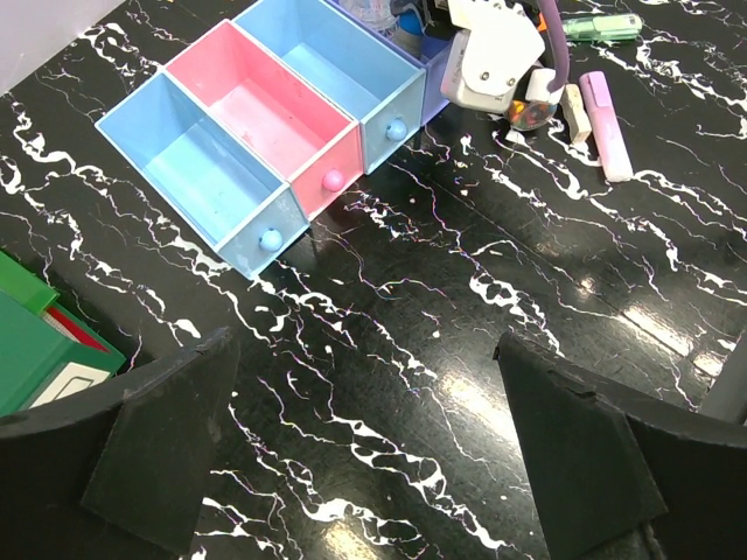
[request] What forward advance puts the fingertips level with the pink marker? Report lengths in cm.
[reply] 33.2 cm
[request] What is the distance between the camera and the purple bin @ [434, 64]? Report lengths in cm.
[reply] 37.5 cm
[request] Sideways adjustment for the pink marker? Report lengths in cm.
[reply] 21.2 cm right
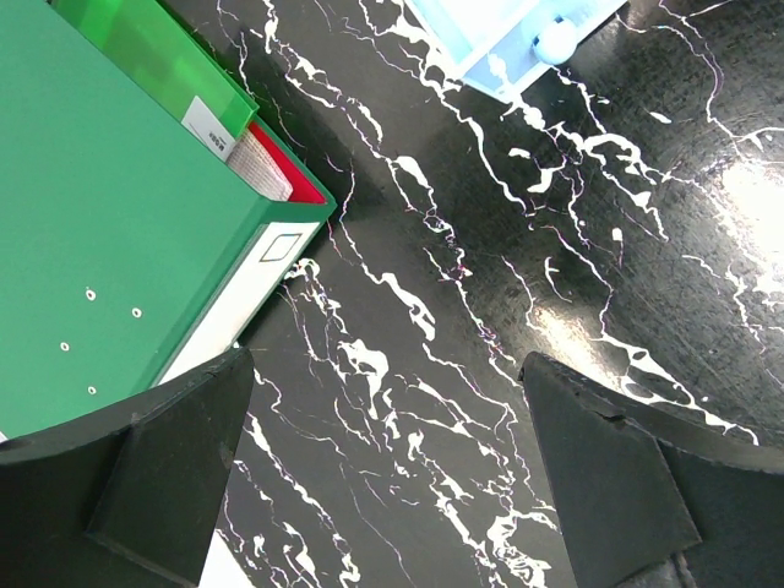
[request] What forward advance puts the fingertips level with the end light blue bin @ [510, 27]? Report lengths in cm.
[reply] 11.7 cm
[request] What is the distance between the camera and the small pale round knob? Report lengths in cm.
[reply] 20.5 cm
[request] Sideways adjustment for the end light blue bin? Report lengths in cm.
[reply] 4.6 cm right
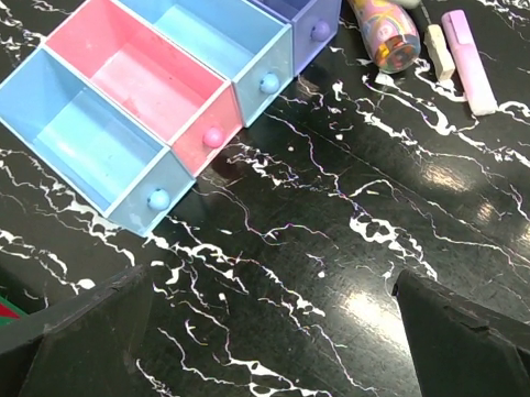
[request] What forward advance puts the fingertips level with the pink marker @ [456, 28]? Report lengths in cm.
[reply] 34.8 cm
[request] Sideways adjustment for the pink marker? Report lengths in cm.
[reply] 17.7 cm right
